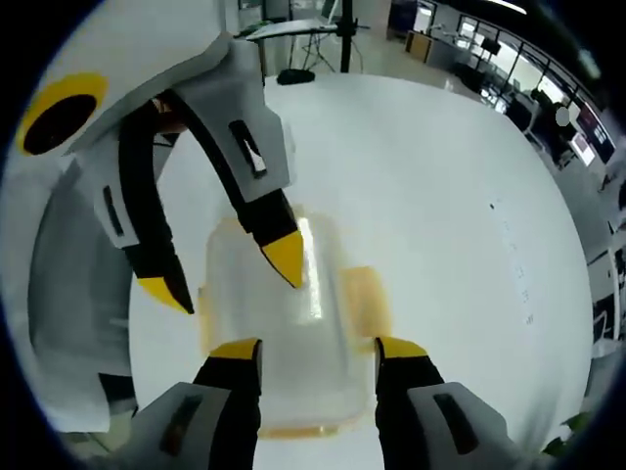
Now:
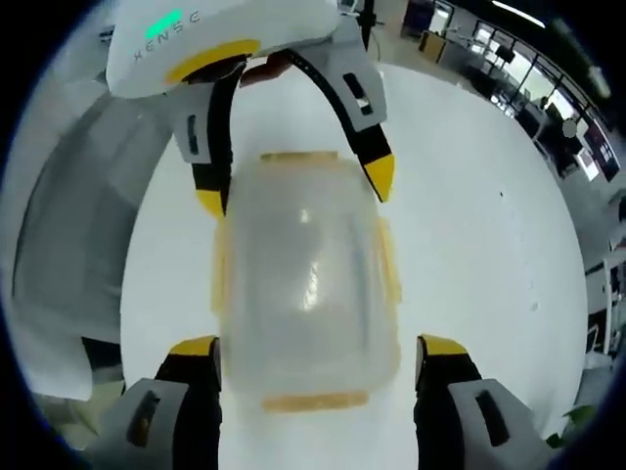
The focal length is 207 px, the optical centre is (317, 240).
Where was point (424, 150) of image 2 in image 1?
[406, 169]
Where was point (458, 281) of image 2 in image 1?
[443, 308]
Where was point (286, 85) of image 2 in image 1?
hidden
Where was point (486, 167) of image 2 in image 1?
[475, 176]
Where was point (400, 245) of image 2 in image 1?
[379, 280]
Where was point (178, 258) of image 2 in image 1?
hidden
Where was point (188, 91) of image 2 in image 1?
moved
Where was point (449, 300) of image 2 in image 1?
[433, 328]
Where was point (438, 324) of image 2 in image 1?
hidden
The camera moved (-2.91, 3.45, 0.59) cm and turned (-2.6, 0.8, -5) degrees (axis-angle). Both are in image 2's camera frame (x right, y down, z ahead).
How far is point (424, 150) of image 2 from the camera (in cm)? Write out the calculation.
In image 1: (406, 169)
Lens distortion: too large to triangulate
Estimated depth ≈ 27.6 cm
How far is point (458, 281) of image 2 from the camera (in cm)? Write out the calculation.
In image 1: (443, 308)
Lens distortion: too large to triangulate
Estimated depth ≈ 20.0 cm
